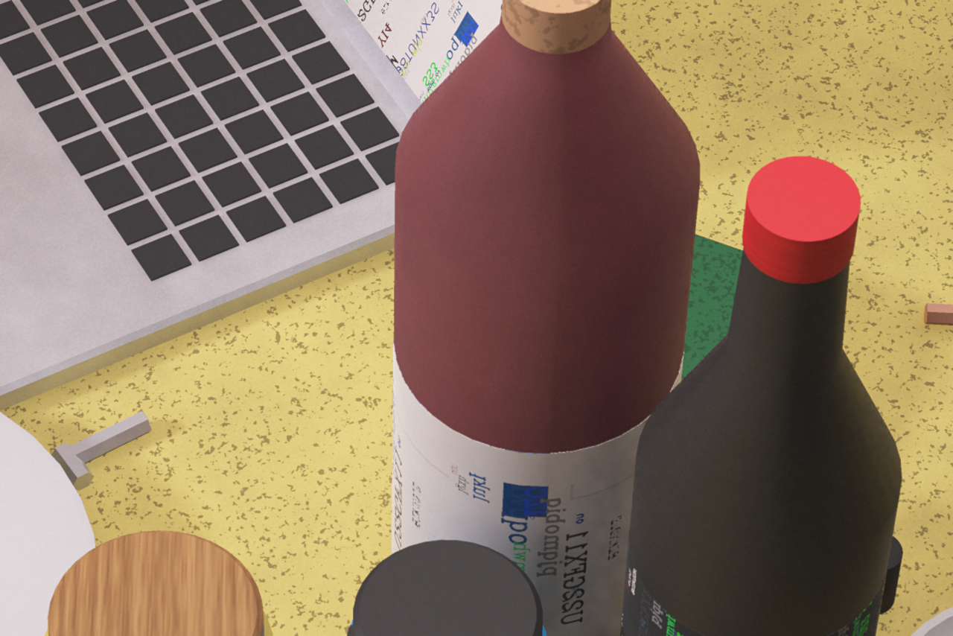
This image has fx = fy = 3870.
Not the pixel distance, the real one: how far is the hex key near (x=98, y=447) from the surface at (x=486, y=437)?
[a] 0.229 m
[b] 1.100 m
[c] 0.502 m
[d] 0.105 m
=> a
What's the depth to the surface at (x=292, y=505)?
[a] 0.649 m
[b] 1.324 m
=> b
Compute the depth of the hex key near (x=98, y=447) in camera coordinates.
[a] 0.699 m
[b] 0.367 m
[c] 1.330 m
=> c
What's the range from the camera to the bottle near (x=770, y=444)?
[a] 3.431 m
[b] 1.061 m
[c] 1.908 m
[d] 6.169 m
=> b
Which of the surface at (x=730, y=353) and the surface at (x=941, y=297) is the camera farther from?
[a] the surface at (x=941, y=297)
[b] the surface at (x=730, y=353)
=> a
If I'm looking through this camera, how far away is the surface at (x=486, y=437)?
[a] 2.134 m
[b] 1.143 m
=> b
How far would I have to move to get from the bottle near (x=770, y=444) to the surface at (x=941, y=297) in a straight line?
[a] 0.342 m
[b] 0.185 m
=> a
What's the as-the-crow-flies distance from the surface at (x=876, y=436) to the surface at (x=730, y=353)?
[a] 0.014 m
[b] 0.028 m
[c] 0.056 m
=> c
